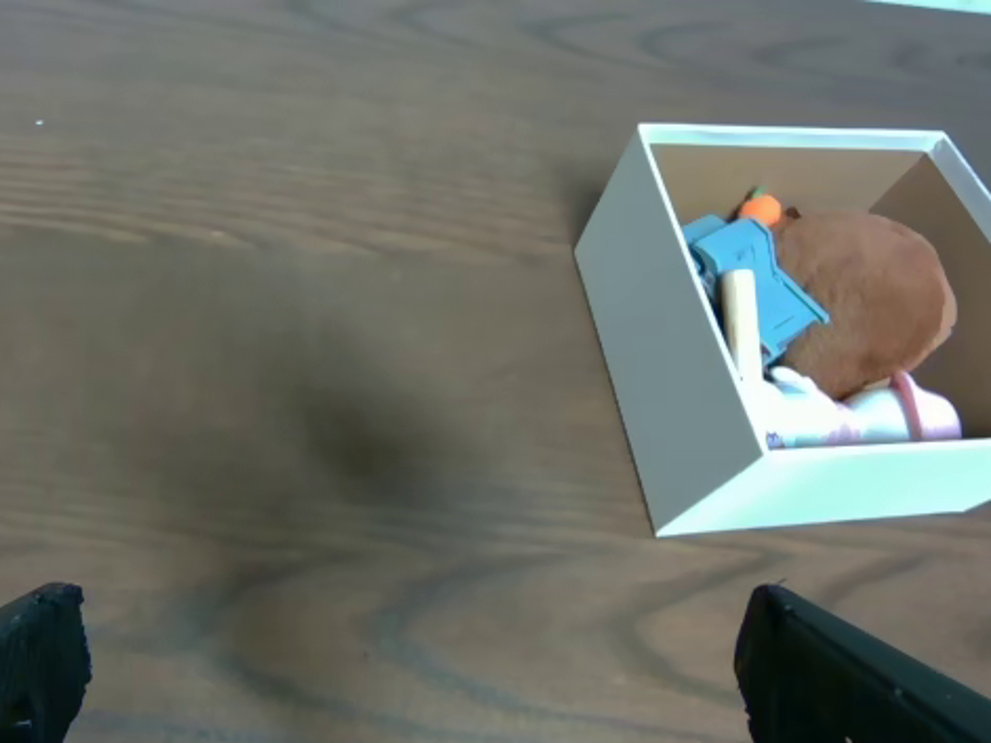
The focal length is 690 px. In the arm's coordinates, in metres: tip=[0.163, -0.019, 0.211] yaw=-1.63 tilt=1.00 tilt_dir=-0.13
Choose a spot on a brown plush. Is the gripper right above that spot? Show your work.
Brown plush: at (857, 259)
Going straight down, the gripper lands at: (332, 731)
Gap right in the image ≈ 0.248 m
Gap up in the image ≈ 0.211 m
Image right, in the arm's axes = (cos(yaw), sin(yaw)) = (cos(-1.63), sin(-1.63)) = (-0.059, -0.998)
Image up, in the arm's axes = (-sin(yaw), cos(yaw)) = (0.998, -0.059)
Move = gap right * image right + gap up * image up = 0.248 * (-0.059, -0.998) + 0.211 * (0.998, -0.059) = (0.196, -0.260) m
New position = tip + move = (0.163, -0.019) + (0.196, -0.260) = (0.359, -0.279) m
Distance to move = sqrt(0.196^2 + (-0.260)^2) = 0.326 m
Lined up (within 0.02 m)? 0.326 >= 0.02, so no
